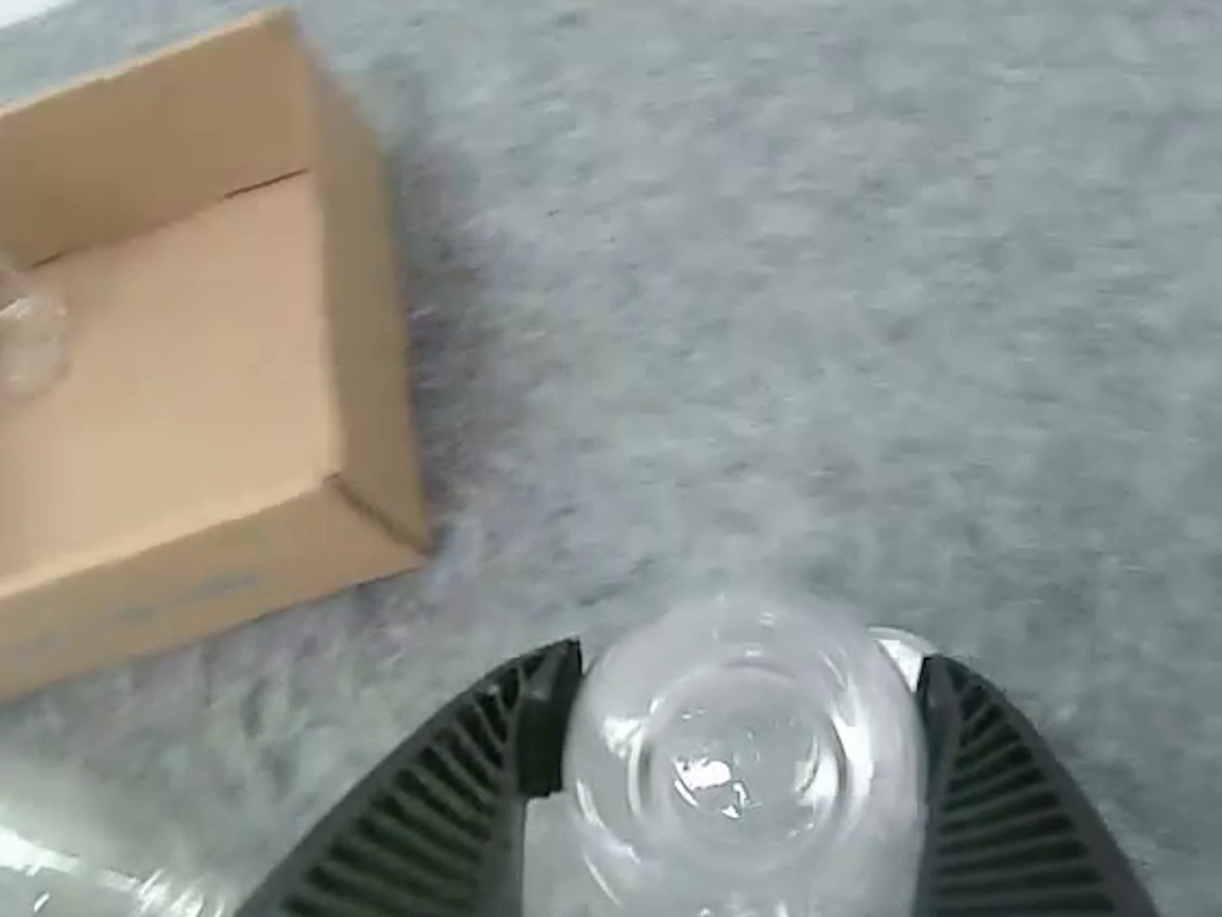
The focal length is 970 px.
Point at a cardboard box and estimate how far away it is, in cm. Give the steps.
Pixel: (213, 474)
Edge pixels: (151, 57), (216, 631)
Apparent span = sqrt((216 - 151)**2 + (631 - 57)**2) = 578 px
Physical span ~ 16.5 cm
Depth = focal length * physical span / apparent span = 970 * 16.5 / 578 = 27.7 cm
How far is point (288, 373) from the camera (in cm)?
30.3
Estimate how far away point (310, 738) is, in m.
0.253
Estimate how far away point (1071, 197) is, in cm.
27.6
